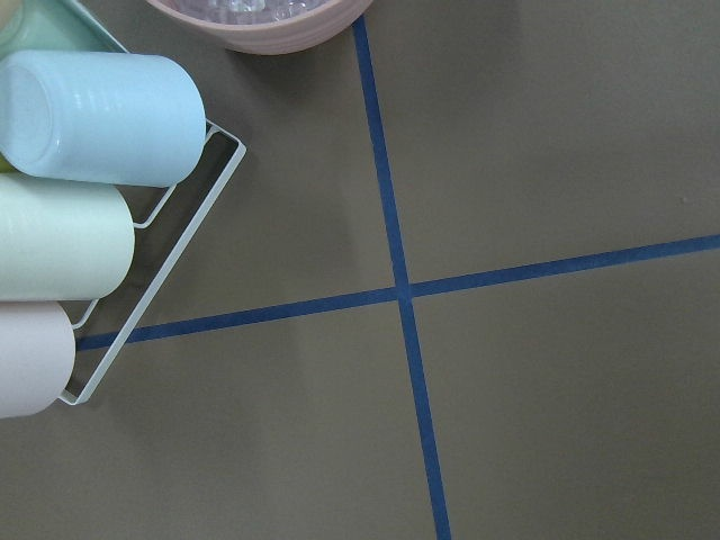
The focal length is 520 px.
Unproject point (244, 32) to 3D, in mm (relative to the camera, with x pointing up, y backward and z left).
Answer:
(140, -304, 67)

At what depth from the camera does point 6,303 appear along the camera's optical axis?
0.274 m

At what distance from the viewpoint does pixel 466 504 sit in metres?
0.364

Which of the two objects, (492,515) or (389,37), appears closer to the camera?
(492,515)

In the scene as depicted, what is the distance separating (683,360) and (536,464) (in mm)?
125

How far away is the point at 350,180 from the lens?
38.6 centimetres

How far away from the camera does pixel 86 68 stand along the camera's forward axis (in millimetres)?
249

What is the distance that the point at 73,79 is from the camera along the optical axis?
0.242 m

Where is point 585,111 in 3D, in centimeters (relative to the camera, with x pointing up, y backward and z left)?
(11.7, -37.9, -16.3)

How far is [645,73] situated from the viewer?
0.379 metres

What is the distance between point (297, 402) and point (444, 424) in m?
0.106

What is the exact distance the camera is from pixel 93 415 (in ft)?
1.264

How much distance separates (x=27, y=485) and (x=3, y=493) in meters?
0.019

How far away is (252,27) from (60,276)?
0.567 feet

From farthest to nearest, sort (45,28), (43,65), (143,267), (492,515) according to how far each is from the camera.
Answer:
(143,267) → (492,515) → (45,28) → (43,65)

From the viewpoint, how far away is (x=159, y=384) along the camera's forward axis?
0.384 m

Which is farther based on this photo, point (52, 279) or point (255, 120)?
point (255, 120)

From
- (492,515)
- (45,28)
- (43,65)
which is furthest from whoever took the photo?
(492,515)

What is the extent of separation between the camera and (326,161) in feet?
1.275

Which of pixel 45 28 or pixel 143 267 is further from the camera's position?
pixel 143 267

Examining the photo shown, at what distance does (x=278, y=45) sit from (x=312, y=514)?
1.043ft

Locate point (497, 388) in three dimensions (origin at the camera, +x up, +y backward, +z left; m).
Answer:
(-0.081, -0.369, -0.097)

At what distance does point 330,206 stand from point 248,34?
0.421ft
